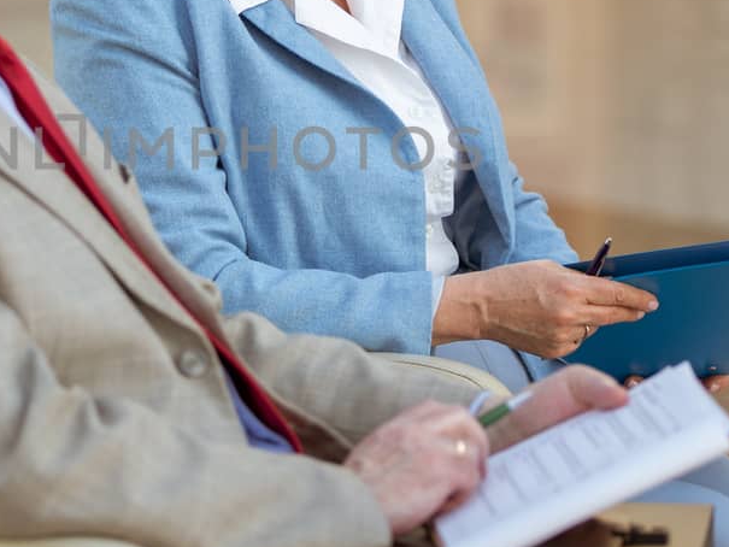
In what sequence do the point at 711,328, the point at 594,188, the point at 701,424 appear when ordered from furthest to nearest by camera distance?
the point at 594,188
the point at 711,328
the point at 701,424

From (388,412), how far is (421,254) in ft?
3.25

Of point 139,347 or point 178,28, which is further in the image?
point 178,28

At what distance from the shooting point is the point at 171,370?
4.63 metres

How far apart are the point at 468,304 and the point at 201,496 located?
1640 mm

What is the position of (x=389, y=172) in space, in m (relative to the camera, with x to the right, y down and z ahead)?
(0.03, -0.13, 6.10)

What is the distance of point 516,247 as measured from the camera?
652cm

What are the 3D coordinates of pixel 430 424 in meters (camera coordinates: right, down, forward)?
(0.07, 0.15, 4.70)

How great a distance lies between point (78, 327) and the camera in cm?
450

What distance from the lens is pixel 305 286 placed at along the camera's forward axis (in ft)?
19.1

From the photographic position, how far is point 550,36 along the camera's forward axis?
1933 cm

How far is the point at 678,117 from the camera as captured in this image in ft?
52.7

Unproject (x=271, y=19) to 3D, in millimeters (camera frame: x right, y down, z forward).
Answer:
(-118, -323, 6071)

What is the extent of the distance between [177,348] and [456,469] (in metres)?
0.31

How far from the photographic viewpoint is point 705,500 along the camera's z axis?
553cm

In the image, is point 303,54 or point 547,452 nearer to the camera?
point 547,452

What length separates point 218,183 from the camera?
5879 millimetres

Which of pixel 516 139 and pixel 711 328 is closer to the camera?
pixel 711 328

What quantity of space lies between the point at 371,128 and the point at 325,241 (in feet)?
0.55

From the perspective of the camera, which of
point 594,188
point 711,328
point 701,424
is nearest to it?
point 701,424

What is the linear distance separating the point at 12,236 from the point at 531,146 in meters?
10.8

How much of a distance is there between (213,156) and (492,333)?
1.34ft

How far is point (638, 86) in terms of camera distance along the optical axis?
1733cm
